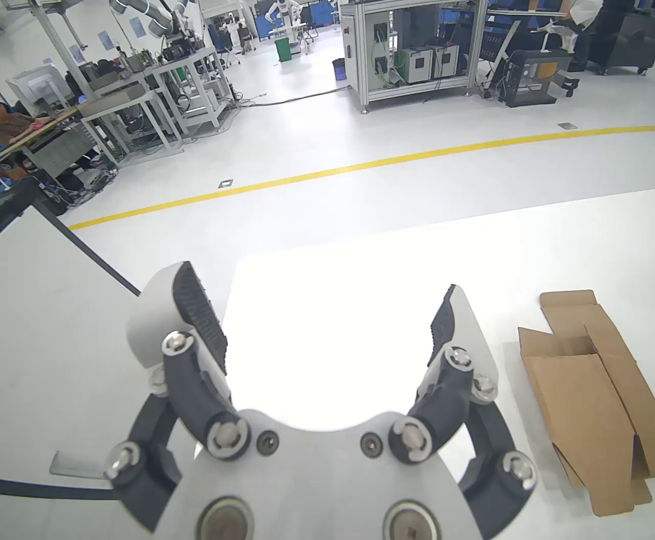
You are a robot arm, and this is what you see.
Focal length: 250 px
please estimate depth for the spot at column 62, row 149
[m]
2.79 meters.

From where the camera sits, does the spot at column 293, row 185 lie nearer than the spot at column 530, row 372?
No.

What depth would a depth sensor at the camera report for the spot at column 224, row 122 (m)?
3.36 meters.

